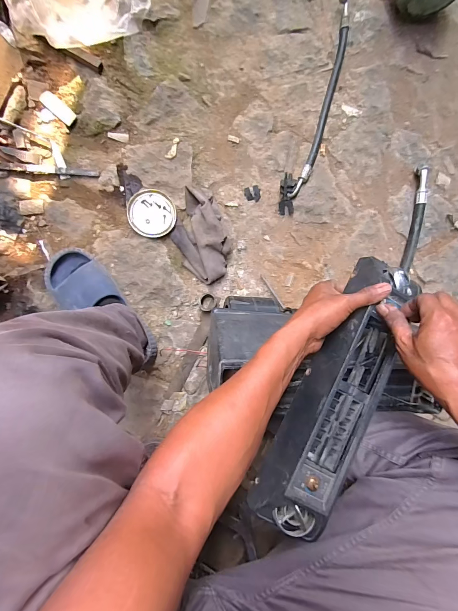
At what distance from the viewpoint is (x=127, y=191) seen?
680 millimetres

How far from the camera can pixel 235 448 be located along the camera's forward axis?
30.3 centimetres

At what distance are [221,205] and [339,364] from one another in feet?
1.55

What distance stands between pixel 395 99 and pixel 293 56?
28.1cm

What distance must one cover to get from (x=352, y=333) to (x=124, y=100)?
0.68 meters

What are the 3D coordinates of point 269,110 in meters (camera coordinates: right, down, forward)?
(0.099, -0.470, 0.731)

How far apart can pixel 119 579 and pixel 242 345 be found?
0.30 metres

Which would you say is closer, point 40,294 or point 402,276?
point 402,276

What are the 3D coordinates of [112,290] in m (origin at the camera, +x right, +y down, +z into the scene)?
(-0.232, -0.030, 0.605)

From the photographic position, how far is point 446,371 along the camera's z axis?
0.32 meters

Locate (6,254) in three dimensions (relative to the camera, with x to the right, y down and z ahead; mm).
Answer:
(-472, -108, 644)

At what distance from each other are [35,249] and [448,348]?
75.3 cm

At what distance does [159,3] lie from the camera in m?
0.67

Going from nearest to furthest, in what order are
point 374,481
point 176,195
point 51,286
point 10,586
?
point 10,586 < point 374,481 < point 51,286 < point 176,195

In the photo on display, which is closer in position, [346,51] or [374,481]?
[374,481]

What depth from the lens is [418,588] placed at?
31.7cm

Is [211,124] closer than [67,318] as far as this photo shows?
No

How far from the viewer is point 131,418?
26.60 inches

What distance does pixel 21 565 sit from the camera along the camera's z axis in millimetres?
180

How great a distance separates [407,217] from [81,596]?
3.003ft

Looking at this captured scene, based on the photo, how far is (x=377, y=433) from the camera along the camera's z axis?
433mm

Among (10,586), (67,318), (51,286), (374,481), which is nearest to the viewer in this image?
(10,586)

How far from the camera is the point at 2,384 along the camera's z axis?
0.577 feet
